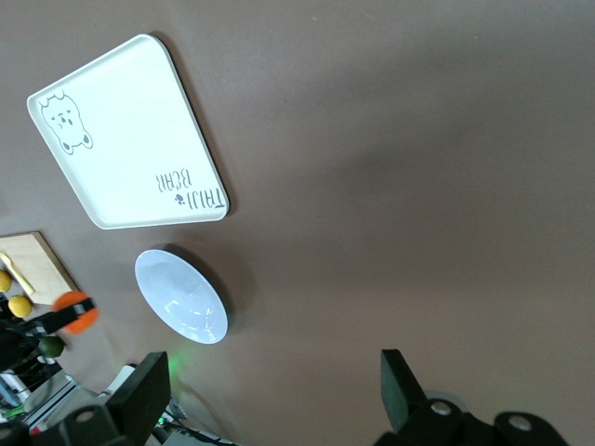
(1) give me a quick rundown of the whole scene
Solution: A brownish tabletop holds a white rectangular tray with a bear drawing and a pale oval dish. At the left edge there's a light wooden board with yellow, orange and dark green items near it, plus some cables and hardware below. Two black gripper fingers stick in from the bottom, and much of the right side of the table is empty.
(2) Which is more close to camera, the spot at column 7, row 226 or the spot at column 275, row 145? Tell me briefly.
Solution: Closer: the spot at column 275, row 145
(3) Given 39 cm, is the plate seen at column 181, row 297 nearer the camera than that? Reply YES or NO.
Solution: NO
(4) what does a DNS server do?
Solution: Translates domain names into IP addresses
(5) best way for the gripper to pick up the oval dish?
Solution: Pinch it gently by the rim and keep it level, since its surface looks smooth and glossy.
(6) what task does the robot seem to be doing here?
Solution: Probably sorting or moving kitchen items
